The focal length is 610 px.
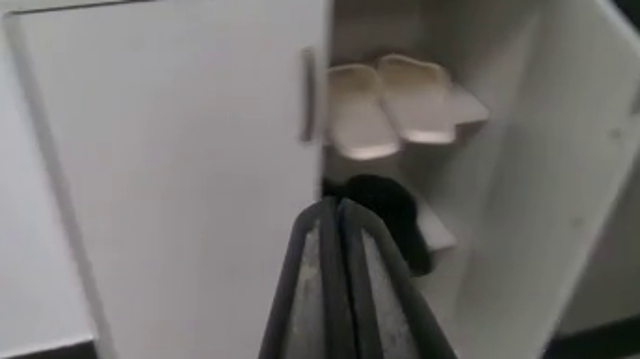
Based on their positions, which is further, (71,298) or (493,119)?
(71,298)

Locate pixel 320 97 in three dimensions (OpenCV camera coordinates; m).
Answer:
(-0.001, -0.075, 0.578)

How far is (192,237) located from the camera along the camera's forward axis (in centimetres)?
62.2

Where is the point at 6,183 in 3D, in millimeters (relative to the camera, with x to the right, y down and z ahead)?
(-441, 5, 828)

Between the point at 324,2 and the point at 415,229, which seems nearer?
the point at 324,2

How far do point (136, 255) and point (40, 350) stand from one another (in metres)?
0.560

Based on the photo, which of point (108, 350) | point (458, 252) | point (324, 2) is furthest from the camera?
point (458, 252)

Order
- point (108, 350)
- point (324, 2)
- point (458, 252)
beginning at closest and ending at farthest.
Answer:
1. point (324, 2)
2. point (108, 350)
3. point (458, 252)

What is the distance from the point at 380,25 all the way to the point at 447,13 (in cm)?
10.0

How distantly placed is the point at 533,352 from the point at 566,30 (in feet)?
1.408

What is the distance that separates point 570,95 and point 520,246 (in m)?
0.212

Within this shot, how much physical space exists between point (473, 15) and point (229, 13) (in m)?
0.393

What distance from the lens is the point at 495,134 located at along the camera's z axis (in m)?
0.780

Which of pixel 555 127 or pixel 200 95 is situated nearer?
pixel 200 95

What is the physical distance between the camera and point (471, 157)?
2.736 feet

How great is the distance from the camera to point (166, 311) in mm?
672

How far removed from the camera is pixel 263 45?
53.1 centimetres

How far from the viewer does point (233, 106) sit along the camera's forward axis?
1.814ft

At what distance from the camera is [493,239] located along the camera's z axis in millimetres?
813

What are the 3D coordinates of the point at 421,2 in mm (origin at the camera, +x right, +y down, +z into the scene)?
(142, -250, 908)

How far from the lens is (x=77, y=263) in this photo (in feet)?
1.884

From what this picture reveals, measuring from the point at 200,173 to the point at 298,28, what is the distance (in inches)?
6.44

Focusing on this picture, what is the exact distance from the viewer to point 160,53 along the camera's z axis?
50.1 cm
